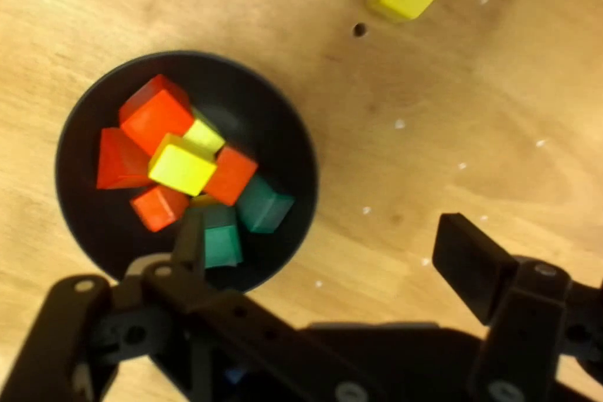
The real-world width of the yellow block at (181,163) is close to 39 mm.
